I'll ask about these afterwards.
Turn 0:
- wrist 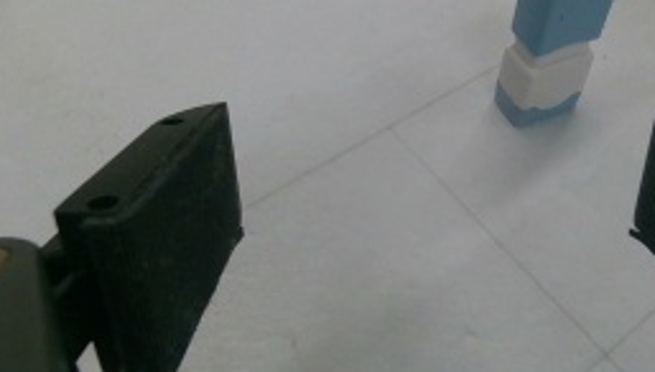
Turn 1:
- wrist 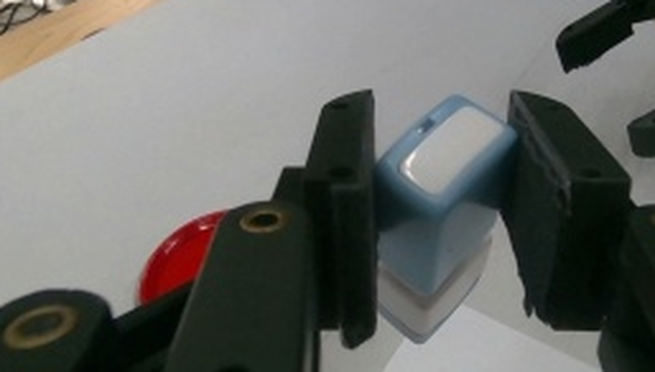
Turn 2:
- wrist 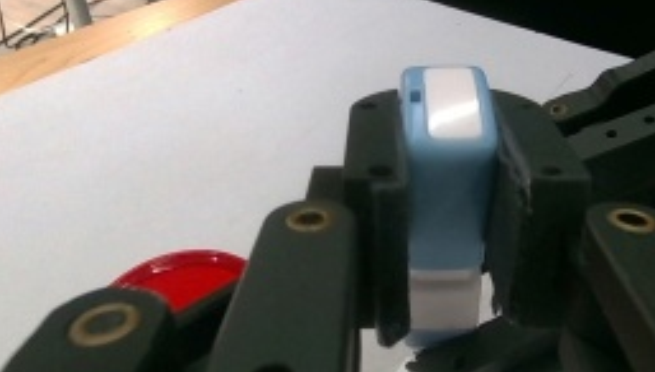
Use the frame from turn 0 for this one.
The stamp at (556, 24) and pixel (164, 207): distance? Just about 4.4 in.
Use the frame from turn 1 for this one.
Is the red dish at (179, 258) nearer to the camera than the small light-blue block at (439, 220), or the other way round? The small light-blue block sits closer.
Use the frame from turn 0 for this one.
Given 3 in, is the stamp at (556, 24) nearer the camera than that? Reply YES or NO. NO
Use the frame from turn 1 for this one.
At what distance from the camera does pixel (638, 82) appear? Close to 14.0 in.
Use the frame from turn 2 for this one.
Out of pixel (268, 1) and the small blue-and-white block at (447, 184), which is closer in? That would be the small blue-and-white block at (447, 184).
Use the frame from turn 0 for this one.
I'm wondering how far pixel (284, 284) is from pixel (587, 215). Somewhere around 3.5 in.
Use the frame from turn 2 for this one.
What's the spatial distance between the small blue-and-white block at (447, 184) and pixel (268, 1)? roughly 18.1 in
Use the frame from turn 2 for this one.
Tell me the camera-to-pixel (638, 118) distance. I'd say 5.3 in.
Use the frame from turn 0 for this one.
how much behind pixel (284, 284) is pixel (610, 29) My estimate is 1.6 in.
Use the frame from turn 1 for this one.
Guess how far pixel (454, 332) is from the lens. Maybe 9.2 in.
